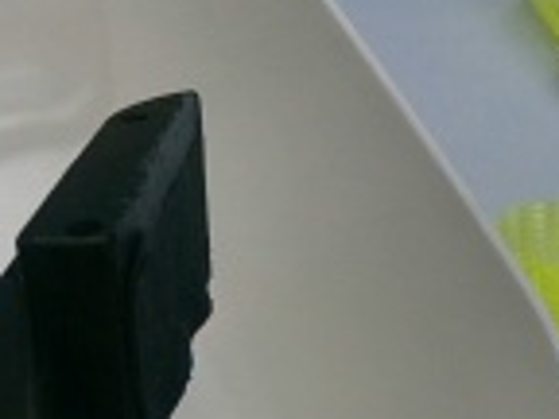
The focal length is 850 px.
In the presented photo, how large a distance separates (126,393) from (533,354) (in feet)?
0.256

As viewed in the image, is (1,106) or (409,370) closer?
(409,370)

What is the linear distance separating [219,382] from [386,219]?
0.121 metres

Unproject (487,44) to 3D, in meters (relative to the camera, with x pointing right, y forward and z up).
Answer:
(0.100, 0.396, 0.079)

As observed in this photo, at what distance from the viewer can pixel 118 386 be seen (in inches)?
3.17

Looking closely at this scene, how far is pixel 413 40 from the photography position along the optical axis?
1.280 feet

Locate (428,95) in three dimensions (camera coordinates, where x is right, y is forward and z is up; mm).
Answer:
(67, 371, 51)

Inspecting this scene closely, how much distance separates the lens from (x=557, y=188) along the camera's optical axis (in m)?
0.349

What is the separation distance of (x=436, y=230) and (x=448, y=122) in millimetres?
219

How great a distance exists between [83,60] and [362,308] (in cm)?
17.8

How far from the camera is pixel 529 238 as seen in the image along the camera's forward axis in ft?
0.904

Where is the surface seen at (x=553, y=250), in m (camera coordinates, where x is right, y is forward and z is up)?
(0.090, 0.271, -0.013)

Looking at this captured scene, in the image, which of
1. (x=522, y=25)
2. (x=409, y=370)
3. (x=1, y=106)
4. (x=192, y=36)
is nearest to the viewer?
(x=409, y=370)

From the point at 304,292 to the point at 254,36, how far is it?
67 millimetres

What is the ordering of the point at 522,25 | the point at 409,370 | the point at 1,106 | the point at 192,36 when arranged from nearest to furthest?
the point at 409,370 < the point at 192,36 < the point at 1,106 < the point at 522,25

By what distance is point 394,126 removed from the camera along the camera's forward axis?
0.516 ft

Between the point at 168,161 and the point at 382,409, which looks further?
the point at 382,409

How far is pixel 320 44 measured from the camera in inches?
6.80

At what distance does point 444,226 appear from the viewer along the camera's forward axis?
15.1cm

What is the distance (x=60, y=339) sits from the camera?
0.261ft

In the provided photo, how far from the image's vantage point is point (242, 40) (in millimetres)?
208

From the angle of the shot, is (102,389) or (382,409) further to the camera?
(382,409)

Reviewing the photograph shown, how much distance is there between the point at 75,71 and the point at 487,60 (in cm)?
18.7
